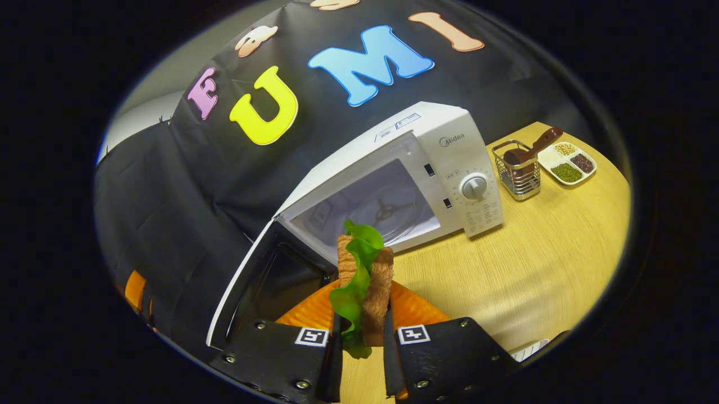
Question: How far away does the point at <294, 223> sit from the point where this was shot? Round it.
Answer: The point at <294, 223> lies at roughly 0.36 m from the camera.

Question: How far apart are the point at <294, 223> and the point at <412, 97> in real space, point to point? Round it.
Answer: The direct distance between the point at <294, 223> and the point at <412, 97> works out to 0.53 m.

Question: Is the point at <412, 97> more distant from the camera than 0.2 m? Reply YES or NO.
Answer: YES

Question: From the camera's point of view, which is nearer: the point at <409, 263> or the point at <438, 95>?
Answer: Between the point at <409, 263> and the point at <438, 95>, the lens is nearest to the point at <409, 263>.

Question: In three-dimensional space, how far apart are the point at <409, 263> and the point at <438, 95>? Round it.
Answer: The Euclidean distance from the point at <409, 263> to the point at <438, 95> measures 0.55 m.

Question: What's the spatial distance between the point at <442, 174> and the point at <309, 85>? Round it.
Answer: The distance separating the point at <442, 174> and the point at <309, 85> is roughly 0.55 m.

